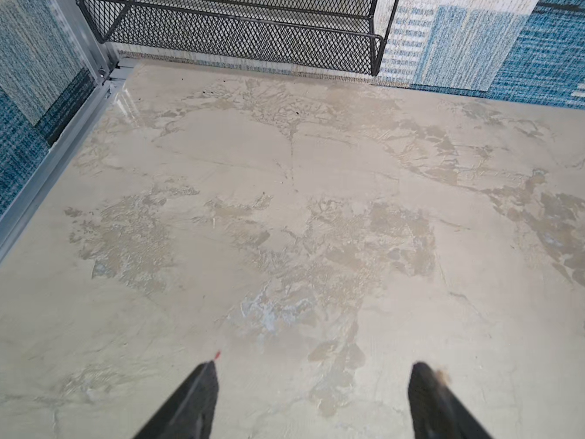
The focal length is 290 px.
> How far is point <273, 292> from me, looking through this camera? A rough figure will do.
approx. 0.28m
> Taking point <447, 4> as the reference, how far behind it is point <553, 84> in depth? A rough figure will do.
approx. 0.06m
> Give the 3D distance separating point <282, 388> and point <447, 4>. A rough figure will do.
approx. 0.49m
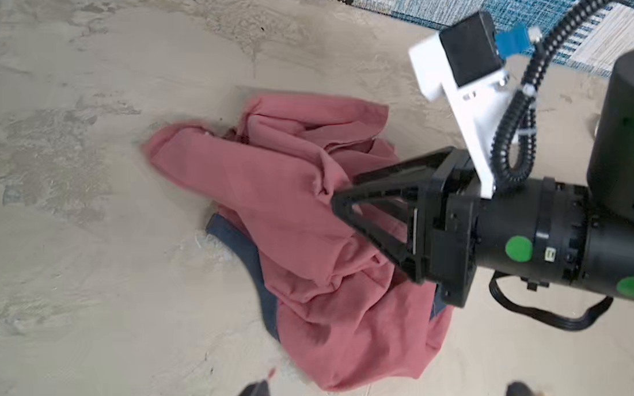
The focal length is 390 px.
> How far is point <238, 344> from me, looking through this camera? A rough figure will do.
approx. 0.34m
> Taking point <435, 240> as the reference, how far behind it is point <34, 15> in depth? A rough figure will do.
approx. 0.24m
> Give the 3D distance separating point <148, 48> and point <0, 226>. A rough figure will do.
approx. 0.21m
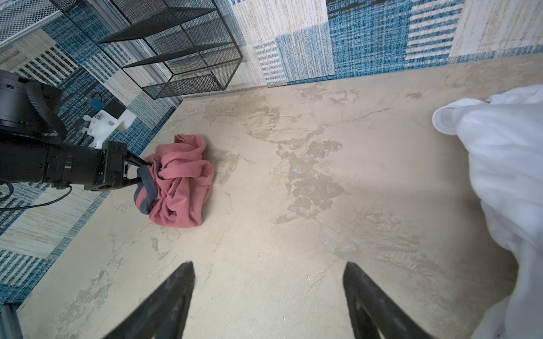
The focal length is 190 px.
> How far is point <453, 167> from me, looking through this camera? A rough figure will do.
approx. 0.25m
> Give the 3D distance separating point <410, 103> and point <453, 167>. A rough figure will do.
approx. 0.13m
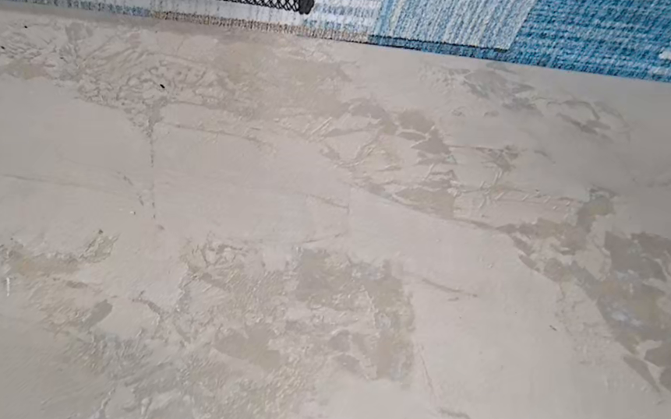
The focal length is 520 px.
> How far is point <144, 138> from me, looking through this camera? A rough figure will do.
approx. 0.36m
> Give the 3D distance separating point <60, 227> and point <144, 138>. A rough figure will do.
approx. 0.09m
